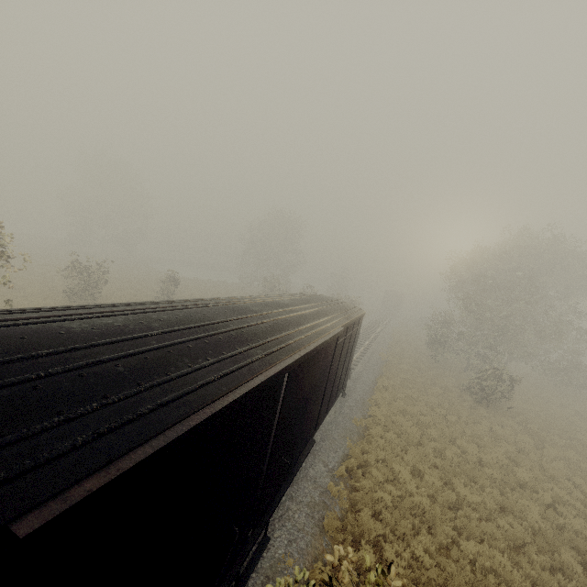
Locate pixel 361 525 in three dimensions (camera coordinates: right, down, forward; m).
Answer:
(1.84, 6.24, 7.91)

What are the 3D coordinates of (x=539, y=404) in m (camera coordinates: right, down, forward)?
(18.71, 8.47, 22.30)

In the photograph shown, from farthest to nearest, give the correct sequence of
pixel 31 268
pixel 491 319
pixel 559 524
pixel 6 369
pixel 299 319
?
pixel 31 268 → pixel 491 319 → pixel 559 524 → pixel 299 319 → pixel 6 369

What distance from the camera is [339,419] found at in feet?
43.4

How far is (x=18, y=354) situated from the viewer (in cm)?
252

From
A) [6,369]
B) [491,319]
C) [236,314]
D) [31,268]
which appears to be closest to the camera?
[6,369]

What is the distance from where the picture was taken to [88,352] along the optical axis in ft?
9.46

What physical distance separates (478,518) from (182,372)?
11711 millimetres

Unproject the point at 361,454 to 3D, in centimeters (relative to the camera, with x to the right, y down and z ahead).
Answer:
(259, 610, 1112)

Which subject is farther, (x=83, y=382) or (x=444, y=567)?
(x=444, y=567)

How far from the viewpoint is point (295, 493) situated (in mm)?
8430

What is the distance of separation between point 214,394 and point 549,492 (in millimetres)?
15509

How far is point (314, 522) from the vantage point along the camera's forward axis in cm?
766

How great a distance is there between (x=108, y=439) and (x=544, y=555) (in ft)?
42.3

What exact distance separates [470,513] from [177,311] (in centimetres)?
1126

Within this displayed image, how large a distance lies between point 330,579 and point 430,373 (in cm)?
2442

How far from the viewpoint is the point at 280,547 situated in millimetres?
6781

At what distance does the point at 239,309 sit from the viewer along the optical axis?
6.38m

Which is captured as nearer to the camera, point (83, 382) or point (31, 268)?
point (83, 382)

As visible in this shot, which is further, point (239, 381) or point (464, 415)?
point (464, 415)

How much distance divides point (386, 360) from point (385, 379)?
6.76m
